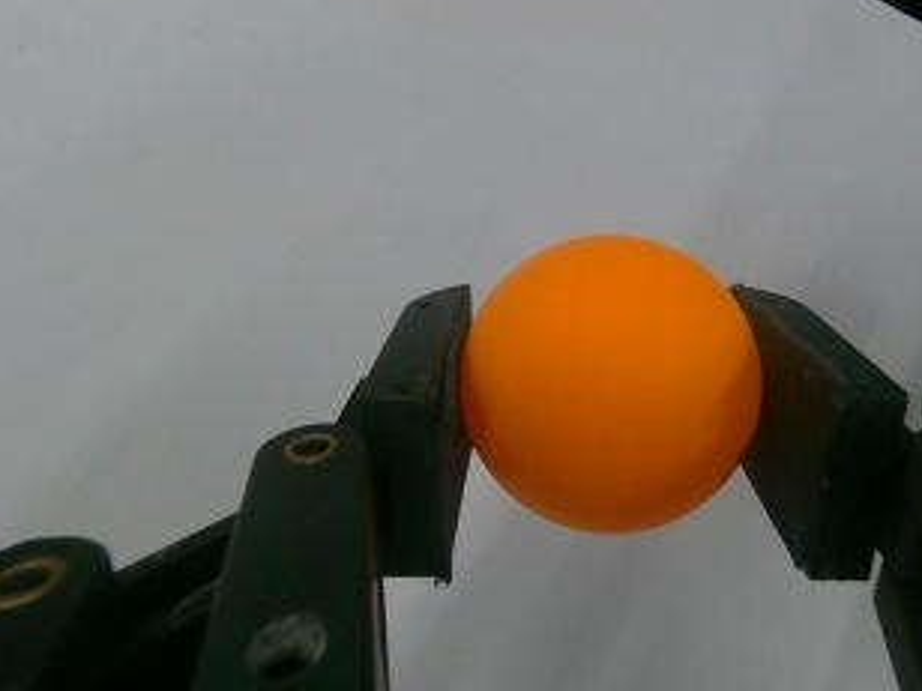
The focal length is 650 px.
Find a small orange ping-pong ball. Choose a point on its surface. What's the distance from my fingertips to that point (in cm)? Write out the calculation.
Where the fingertips would meet: at (591, 343), depth: about 11.2 cm
Small orange ping-pong ball: at (609, 354), depth: about 8.1 cm
Forward = object depth - fingertip depth = 8.1 - 11.2 = -3.1 cm
Right of the fingertips: about 0.0 cm
Down from the fingertips: about 0.1 cm
Straight-line distance = sqrt(forward^2 + right^2 + down^2) = sqrt((-3.1)^2 + 0.0^2 + 0.1^2) = 3.1 cm
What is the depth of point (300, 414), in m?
0.180
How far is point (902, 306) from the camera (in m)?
0.234
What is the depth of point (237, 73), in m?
0.220
